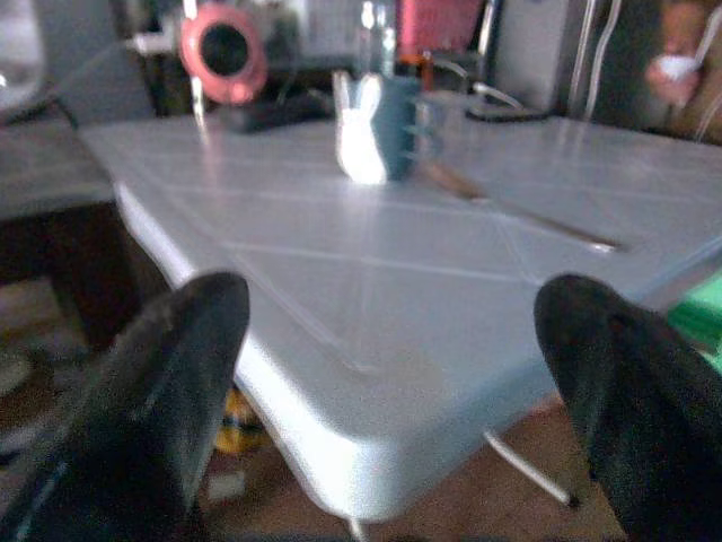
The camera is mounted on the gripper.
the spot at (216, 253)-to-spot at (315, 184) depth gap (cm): 12.2
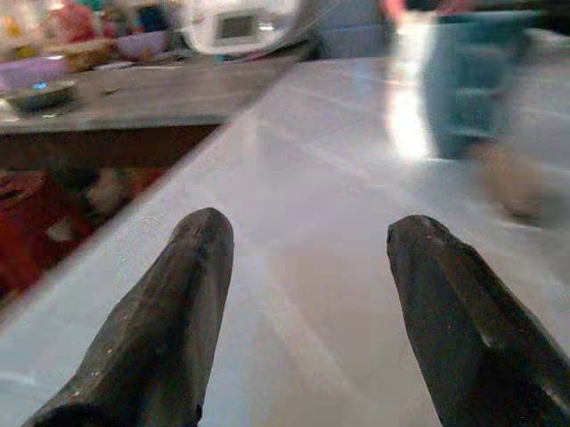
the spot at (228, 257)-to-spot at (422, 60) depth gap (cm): 13.2
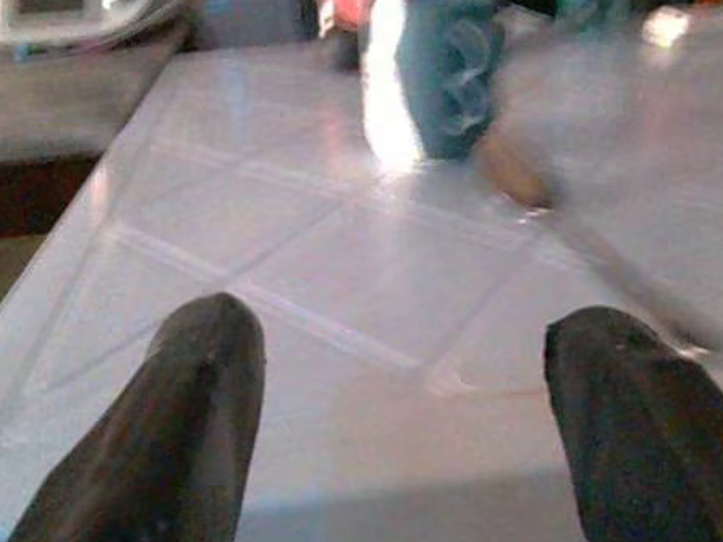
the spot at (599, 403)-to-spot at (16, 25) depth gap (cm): 69.5
